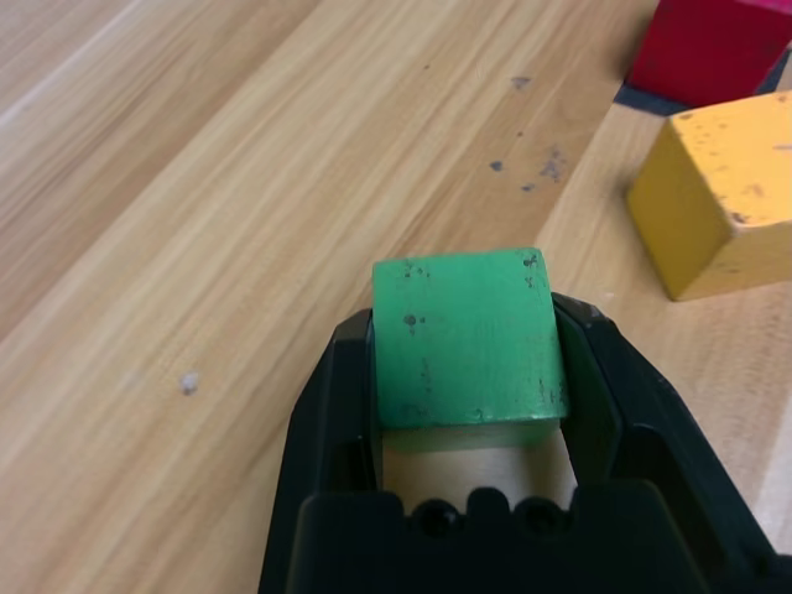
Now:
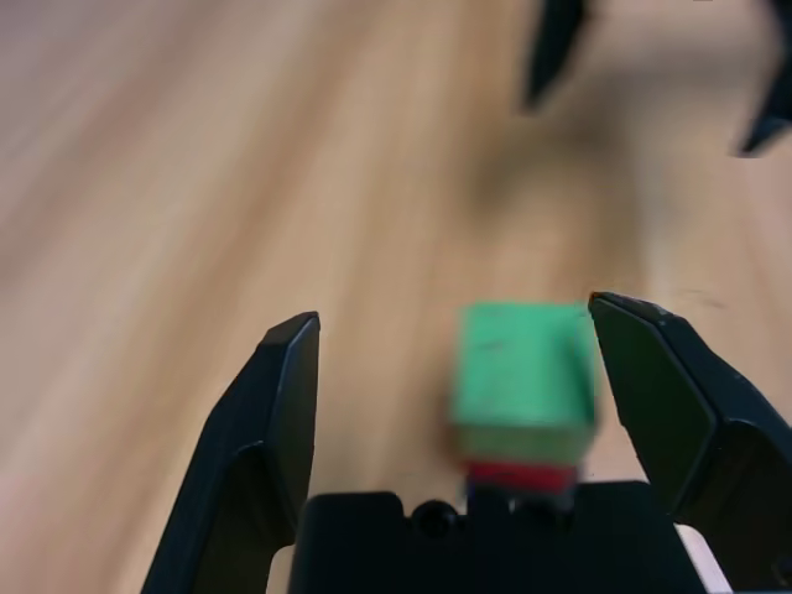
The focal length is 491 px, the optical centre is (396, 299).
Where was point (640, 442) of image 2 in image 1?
on the gripper
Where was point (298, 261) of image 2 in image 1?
out of view
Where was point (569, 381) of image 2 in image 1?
moved
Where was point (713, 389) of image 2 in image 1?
on the gripper
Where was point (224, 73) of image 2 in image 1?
out of view
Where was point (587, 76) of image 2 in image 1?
out of view
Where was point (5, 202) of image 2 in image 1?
out of view
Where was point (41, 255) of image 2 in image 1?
out of view
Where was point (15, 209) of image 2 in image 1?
out of view
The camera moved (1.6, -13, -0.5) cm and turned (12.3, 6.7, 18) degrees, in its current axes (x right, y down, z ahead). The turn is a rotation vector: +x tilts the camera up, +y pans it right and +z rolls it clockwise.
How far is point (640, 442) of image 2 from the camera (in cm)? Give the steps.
Same point in image 1: it moves with the camera, so can't triangulate
Estimated depth ~ 9.9 cm
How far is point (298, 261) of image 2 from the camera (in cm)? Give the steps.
Same point in image 1: out of view, so can't triangulate
Estimated depth ~ 29.0 cm
